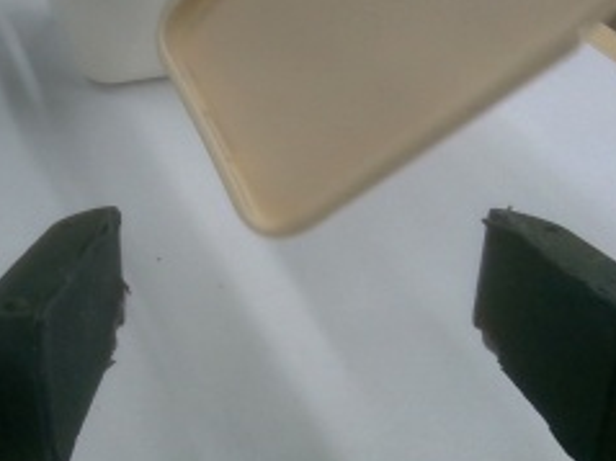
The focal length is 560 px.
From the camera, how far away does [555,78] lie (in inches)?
15.43

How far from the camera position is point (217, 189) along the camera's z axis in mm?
253

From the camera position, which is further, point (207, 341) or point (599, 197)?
point (599, 197)

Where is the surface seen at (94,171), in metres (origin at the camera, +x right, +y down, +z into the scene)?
(-0.096, -0.027, 0.242)

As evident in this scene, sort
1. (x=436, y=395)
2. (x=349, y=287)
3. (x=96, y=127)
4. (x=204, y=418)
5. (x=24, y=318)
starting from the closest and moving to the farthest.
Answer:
(x=24, y=318), (x=204, y=418), (x=436, y=395), (x=349, y=287), (x=96, y=127)

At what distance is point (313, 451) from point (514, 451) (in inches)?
2.89

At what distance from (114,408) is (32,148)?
129 mm

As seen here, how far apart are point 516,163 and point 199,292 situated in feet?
0.642

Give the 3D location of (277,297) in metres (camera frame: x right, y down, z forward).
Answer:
(-0.013, 0.027, 0.225)

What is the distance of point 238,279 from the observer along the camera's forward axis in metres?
0.226

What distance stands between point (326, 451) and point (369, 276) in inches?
3.06

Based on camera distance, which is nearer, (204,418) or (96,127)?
(204,418)

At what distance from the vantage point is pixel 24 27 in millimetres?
293

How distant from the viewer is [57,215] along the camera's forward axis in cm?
22.3

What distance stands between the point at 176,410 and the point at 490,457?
0.110m

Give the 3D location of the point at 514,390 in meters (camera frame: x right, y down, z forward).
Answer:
(0.078, 0.061, 0.226)

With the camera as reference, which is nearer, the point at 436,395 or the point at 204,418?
the point at 204,418

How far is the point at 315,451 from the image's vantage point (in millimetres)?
190

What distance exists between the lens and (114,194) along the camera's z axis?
0.776ft

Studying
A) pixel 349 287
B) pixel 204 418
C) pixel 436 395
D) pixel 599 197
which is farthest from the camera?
pixel 599 197

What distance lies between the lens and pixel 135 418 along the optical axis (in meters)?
0.181

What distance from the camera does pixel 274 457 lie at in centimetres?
18.6

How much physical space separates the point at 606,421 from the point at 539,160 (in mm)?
270
